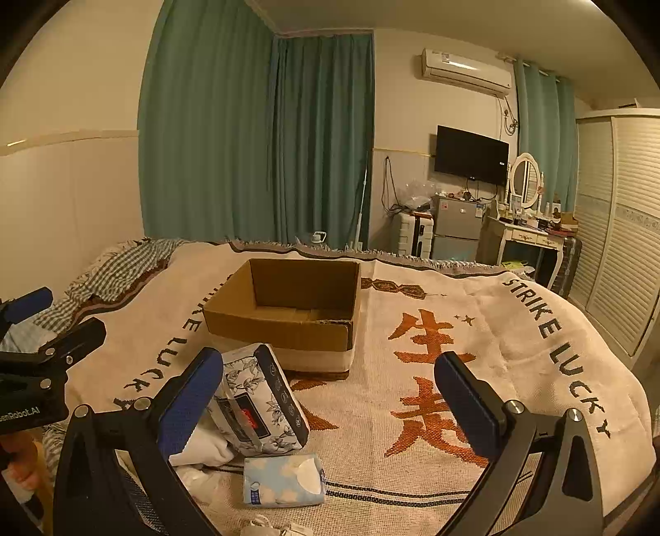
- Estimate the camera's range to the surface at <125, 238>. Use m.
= 0.73
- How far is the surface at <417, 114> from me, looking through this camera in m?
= 1.83
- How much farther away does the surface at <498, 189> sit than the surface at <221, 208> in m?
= 0.36
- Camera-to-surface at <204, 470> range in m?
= 0.19
